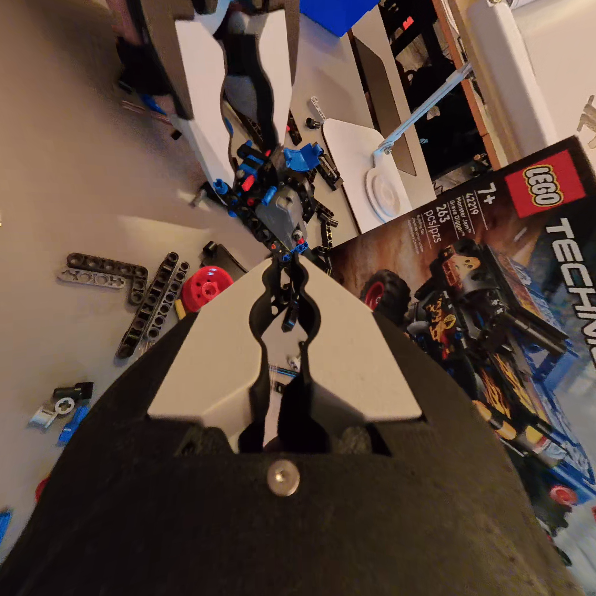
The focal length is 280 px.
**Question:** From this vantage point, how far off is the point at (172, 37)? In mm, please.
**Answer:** 122 mm

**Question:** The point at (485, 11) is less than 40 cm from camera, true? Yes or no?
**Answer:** yes

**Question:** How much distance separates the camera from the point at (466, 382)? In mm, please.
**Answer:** 210 mm

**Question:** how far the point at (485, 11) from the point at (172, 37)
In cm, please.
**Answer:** 27.3 cm

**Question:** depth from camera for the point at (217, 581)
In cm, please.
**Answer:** 4.0 cm

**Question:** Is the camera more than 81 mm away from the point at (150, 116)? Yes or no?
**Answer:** yes

